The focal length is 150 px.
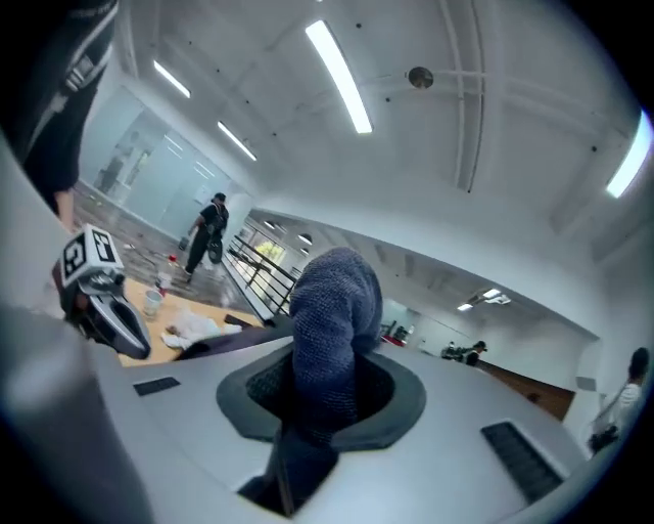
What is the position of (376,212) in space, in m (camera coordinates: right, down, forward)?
(0.882, -0.804, 2.481)

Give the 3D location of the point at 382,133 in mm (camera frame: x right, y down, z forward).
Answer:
(946, -2052, 2011)

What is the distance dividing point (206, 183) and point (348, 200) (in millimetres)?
4020

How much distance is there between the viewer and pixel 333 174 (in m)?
3.36

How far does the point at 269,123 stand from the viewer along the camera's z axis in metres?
2.91

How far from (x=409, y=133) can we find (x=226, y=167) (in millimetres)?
4663

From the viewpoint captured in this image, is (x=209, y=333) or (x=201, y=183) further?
(x=201, y=183)

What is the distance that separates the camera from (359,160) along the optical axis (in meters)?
2.81

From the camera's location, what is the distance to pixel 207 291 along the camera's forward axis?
7.618 feet

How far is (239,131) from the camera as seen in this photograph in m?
3.38

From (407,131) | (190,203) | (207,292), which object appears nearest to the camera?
(407,131)

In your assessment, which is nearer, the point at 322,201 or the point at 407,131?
the point at 407,131

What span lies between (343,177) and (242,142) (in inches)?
102.29

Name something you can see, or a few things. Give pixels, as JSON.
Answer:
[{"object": "cloth", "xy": [332, 317]}]

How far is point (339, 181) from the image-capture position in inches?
125.39

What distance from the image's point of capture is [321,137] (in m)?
2.76

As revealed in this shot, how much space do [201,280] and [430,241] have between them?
388.8 cm

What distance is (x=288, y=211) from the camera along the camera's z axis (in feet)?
12.07
